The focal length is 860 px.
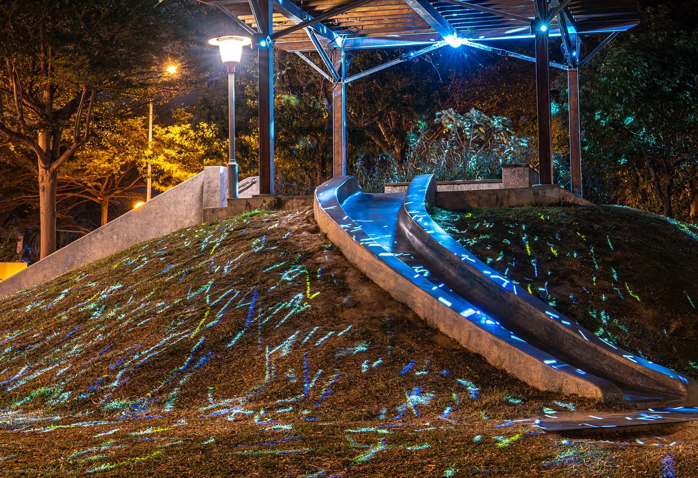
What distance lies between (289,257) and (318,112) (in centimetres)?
1534

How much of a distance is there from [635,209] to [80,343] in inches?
362

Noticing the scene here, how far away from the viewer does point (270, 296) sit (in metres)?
10.8

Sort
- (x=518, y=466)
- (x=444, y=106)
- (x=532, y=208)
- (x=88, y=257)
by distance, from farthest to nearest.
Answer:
(x=444, y=106) → (x=88, y=257) → (x=532, y=208) → (x=518, y=466)

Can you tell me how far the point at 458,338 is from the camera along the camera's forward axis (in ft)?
30.7

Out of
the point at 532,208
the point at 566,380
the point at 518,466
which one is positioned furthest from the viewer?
the point at 532,208

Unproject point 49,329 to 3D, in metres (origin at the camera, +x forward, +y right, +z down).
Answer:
(11.19, -3.81, 1.15)

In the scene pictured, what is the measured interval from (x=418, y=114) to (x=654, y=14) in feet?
26.1

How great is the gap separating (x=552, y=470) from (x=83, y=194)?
33.5 metres

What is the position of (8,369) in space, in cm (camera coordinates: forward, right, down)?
(992, -384, 147)

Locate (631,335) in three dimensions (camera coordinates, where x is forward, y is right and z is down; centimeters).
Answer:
(967, 322, 110)

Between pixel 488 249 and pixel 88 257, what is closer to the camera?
pixel 488 249

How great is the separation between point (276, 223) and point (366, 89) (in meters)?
14.5

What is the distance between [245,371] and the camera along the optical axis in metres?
8.90

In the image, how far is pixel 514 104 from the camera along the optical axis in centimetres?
2968

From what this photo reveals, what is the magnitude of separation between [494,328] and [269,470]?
436 centimetres

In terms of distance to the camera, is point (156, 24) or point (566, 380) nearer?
point (566, 380)

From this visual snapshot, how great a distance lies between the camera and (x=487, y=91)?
29058mm

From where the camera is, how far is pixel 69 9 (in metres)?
22.9

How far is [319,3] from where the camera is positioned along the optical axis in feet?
54.4

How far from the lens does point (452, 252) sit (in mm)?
10861

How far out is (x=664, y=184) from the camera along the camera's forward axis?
21538 millimetres
